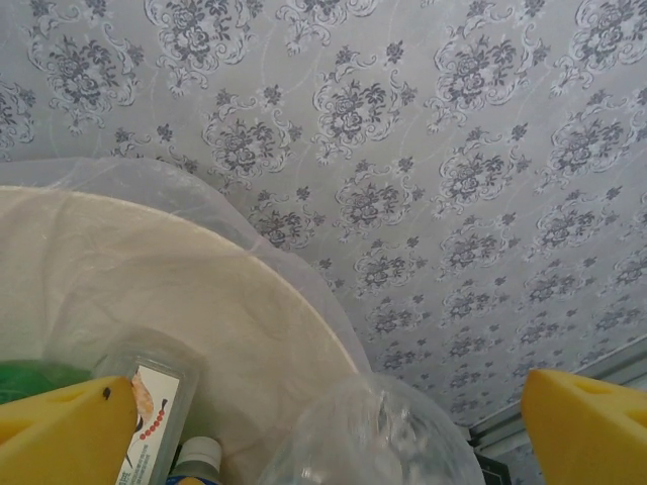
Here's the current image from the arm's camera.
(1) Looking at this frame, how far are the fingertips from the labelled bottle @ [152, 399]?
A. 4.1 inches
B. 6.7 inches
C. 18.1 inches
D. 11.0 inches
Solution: B. 6.7 inches
